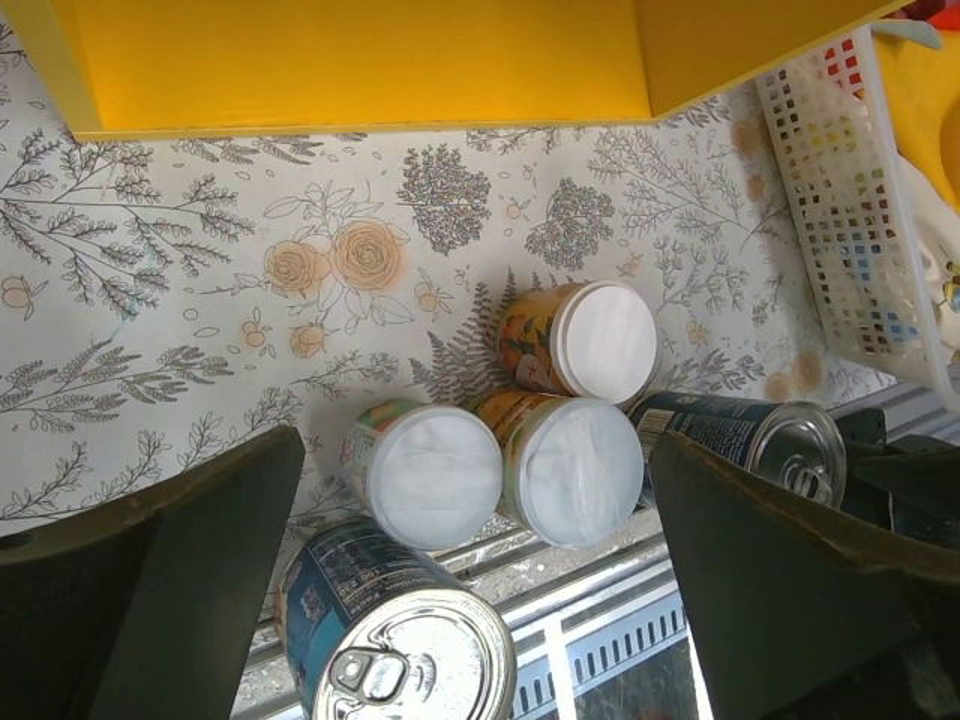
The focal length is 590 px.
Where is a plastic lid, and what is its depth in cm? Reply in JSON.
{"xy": [435, 486], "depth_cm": 26.8}
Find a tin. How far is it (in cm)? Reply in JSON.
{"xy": [578, 341], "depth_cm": 29.8}
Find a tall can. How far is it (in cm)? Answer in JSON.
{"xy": [788, 443], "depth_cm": 32.4}
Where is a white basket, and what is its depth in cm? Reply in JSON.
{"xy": [825, 101], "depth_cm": 39.5}
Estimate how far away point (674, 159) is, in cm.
42.1
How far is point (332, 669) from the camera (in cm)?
21.3
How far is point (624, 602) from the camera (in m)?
0.415
